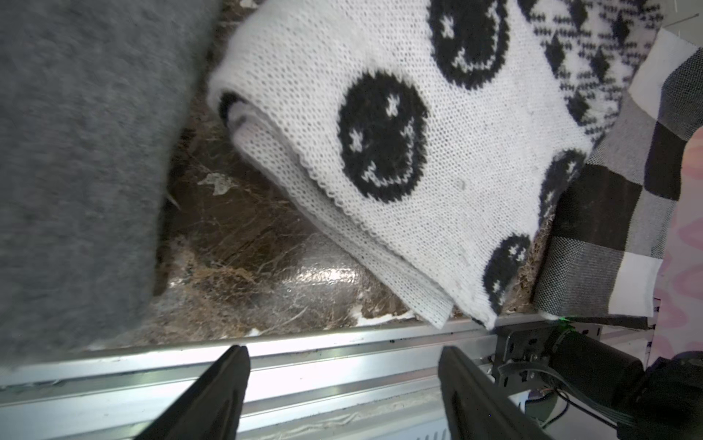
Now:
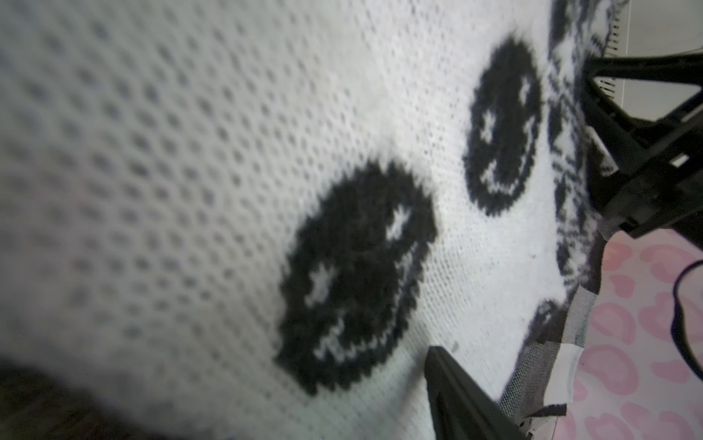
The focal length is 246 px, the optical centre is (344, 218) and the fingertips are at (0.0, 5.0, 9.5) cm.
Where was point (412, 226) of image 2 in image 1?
[404, 106]
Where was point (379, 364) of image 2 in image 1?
[406, 194]
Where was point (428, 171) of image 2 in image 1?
[406, 71]
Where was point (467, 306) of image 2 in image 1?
[470, 159]
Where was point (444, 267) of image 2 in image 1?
[441, 133]
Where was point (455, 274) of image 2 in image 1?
[452, 136]
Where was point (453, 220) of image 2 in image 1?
[437, 99]
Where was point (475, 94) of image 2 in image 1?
[428, 10]
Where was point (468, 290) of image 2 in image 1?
[467, 147]
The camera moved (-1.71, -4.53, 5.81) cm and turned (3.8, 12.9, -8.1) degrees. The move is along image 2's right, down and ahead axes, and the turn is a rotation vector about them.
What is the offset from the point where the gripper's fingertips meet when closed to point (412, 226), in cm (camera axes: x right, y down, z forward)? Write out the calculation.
In image 1: (404, 106)
Lens distortion: small, but non-square pixels can throw off triangulation
Depth by eye ≈ 7.9 cm
Right of the camera = (x - centre x) * depth / focal length = (412 - 344) * 7.9 / 246 = 2.2 cm
Down from the camera = (y - centre y) * depth / focal length = (226 - 218) * 7.9 / 246 = 0.3 cm
From the fingertips = (right, down, depth) - fingertips = (2.2, 0.3, 7.9) - (0.0, 5.0, 9.5) = (2.2, -4.7, -1.6) cm
If I closed now, would that point be between the fingertips? no
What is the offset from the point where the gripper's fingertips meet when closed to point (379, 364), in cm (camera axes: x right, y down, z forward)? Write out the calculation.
In image 1: (406, 194)
Lens distortion: small, but non-square pixels can throw off triangulation
Depth by eye ≈ 8.1 cm
Right of the camera ≈ 1.2 cm
Down from the camera ≈ 4.5 cm
From the fingertips = (right, down, depth) - fingertips = (1.2, 4.5, 8.1) - (0.0, 5.0, 9.5) = (1.2, -0.5, -1.4) cm
If I closed now, would that point be between the fingertips? maybe
